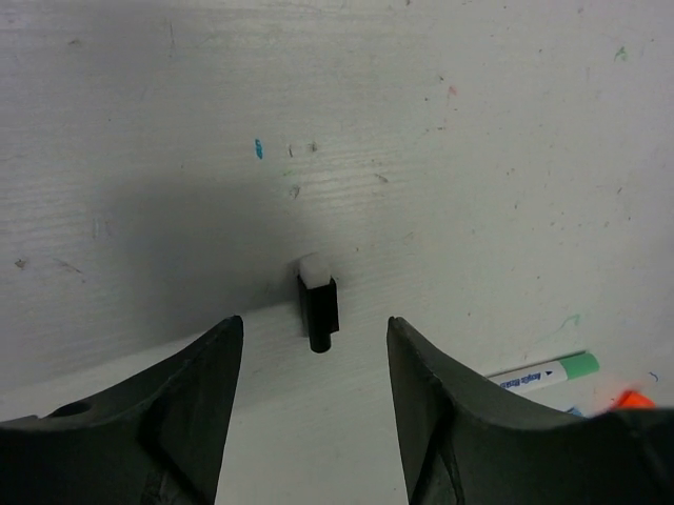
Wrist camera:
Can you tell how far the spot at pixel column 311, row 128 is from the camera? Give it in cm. About 13.6 centimeters from the camera.
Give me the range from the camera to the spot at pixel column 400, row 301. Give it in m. Estimated at 0.185 meters.
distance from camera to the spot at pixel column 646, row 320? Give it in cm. I'd estimate 28.4 centimeters.
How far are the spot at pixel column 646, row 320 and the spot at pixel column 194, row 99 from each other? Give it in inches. About 12.5 inches, straight-line.
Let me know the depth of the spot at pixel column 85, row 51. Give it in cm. Somewhere near 10.5 centimeters.
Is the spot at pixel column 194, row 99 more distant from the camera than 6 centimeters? yes
